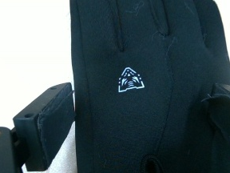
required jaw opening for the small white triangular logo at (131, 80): 14 mm
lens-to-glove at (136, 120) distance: 101 mm
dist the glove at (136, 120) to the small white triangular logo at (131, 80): 25 mm
